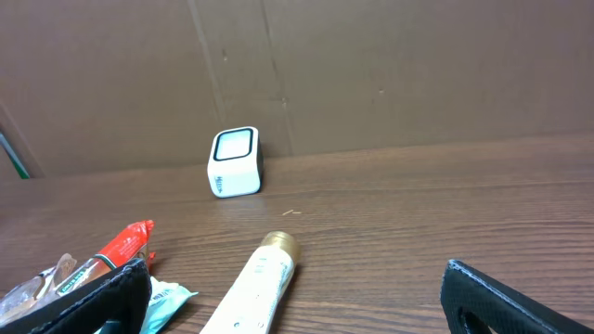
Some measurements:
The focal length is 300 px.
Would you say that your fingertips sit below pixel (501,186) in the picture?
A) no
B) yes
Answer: B
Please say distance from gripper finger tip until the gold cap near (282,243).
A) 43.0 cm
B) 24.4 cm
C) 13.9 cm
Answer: B
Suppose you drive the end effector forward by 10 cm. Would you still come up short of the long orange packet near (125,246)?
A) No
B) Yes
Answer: B
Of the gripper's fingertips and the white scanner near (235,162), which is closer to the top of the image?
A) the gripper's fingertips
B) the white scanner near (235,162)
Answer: B
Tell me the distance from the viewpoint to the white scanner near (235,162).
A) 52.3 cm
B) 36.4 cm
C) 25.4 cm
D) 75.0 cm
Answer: A
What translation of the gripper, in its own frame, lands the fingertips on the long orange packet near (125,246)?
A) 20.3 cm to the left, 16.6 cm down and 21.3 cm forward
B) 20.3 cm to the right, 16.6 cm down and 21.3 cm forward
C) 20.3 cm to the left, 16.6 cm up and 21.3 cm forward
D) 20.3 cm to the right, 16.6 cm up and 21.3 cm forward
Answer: A
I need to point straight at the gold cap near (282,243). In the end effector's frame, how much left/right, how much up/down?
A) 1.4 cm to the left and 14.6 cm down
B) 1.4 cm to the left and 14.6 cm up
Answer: A
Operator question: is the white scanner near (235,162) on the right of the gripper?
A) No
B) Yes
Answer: A
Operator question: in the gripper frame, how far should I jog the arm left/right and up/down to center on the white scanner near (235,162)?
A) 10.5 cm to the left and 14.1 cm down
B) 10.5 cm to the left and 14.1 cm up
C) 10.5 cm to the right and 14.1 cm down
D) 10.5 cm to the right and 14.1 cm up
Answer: A
